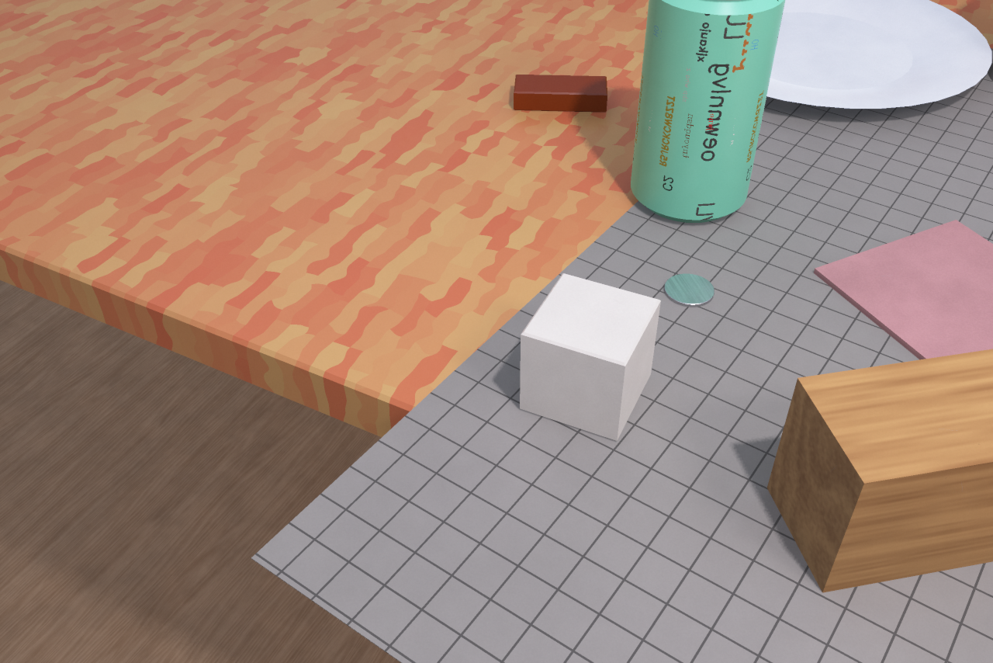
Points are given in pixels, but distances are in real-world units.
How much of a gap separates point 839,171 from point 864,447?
290mm

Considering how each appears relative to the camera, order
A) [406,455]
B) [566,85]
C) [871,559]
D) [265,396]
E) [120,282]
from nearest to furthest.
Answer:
[871,559]
[406,455]
[120,282]
[566,85]
[265,396]

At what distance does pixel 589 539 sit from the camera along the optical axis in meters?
0.359

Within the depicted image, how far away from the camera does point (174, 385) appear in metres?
1.685

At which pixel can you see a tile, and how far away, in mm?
(924, 289), 467 mm

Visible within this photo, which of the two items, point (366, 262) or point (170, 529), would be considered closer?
point (366, 262)

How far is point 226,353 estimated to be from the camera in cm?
46.0

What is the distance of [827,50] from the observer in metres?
0.672

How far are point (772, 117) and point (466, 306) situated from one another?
0.269 meters

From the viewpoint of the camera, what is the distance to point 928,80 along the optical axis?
0.621 metres

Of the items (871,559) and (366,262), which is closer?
(871,559)

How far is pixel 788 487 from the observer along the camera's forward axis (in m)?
0.357

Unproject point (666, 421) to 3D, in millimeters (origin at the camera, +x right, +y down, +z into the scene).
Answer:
(73, 39, 405)

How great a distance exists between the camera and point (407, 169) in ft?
1.847

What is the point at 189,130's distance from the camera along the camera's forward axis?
0.601 metres

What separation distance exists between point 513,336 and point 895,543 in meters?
0.191

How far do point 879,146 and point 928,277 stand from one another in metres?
0.136

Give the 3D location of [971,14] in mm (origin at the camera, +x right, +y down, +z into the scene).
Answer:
(368, -245, 729)

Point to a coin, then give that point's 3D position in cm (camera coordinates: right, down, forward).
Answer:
(689, 290), at (9.6, -2.0, 46.9)
